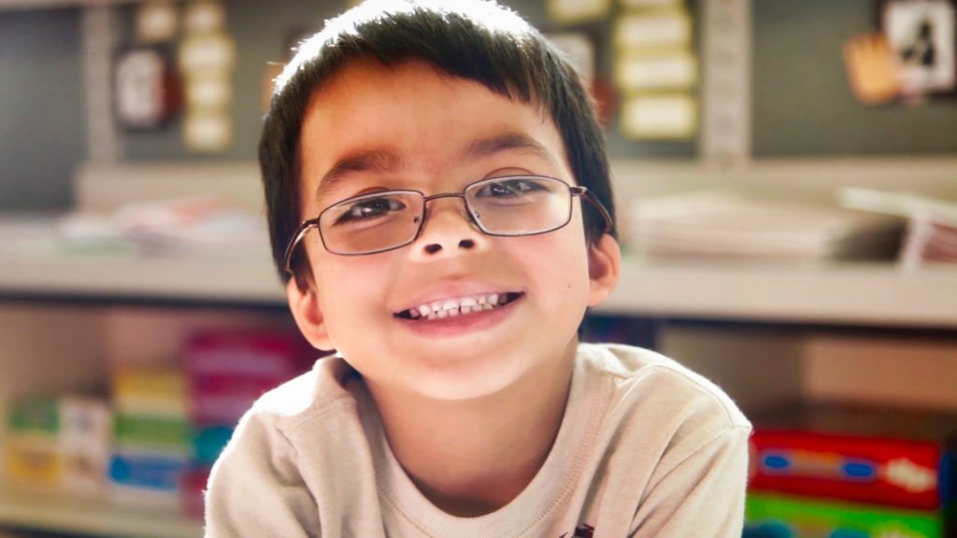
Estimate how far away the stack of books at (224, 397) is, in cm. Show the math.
Endpoints: (305, 342), (182, 508)
Actual span ≈ 14.7 cm
Span in the image = sqrt((305 - 182)^2 + (508 - 342)^2) = 207 px
Focal length ≈ 2210 px
Depth = focal length * actual span / span in the image = 2210 * 14.7 / 207 = 156.9 cm
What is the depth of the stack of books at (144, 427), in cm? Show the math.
Endpoints: (154, 366), (146, 504)
Actual span ≈ 10.3 cm
Span in the image = sqrt((154 - 146)^2 + (504 - 366)^2) = 138 px
Depth = focal length * actual span / span in the image = 2210 * 10.3 / 138 = 164.9 cm
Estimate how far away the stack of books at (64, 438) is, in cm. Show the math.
Endpoints: (4, 443), (109, 443)
Actual span ≈ 8.2 cm
Span in the image = 109 - 4 = 105 px
Depth = focal length * actual span / span in the image = 2210 * 8.2 / 105 = 172.6 cm
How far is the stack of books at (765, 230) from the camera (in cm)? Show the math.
Endpoints: (627, 221), (905, 232)
Actual span ≈ 16.6 cm
Span in the image = sqrt((905 - 627)^2 + (232 - 221)^2) = 278 px
Depth = focal length * actual span / span in the image = 2210 * 16.6 / 278 = 132.0 cm
